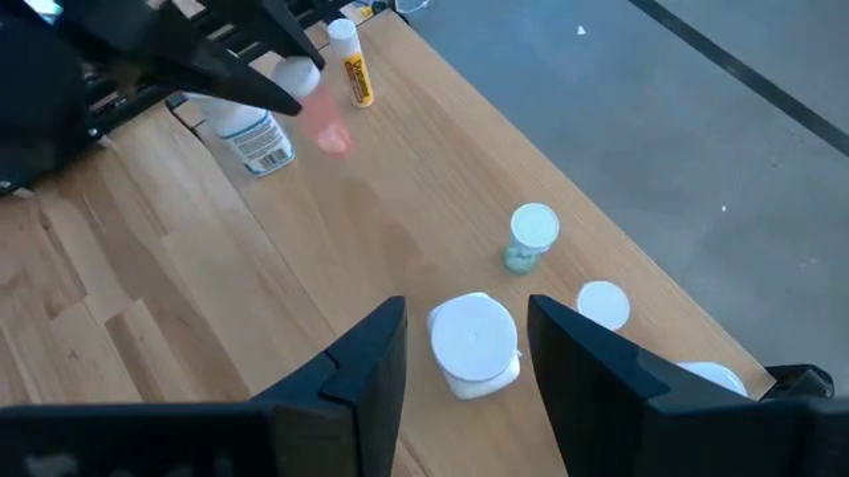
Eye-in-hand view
In the wrist view, the vertical jog that puts the tool tip in line with the white bottle @ [474, 345] is 2.2 inches down.
The axial distance from the jaws to the white bottle @ [474, 345] is 2.7 inches.
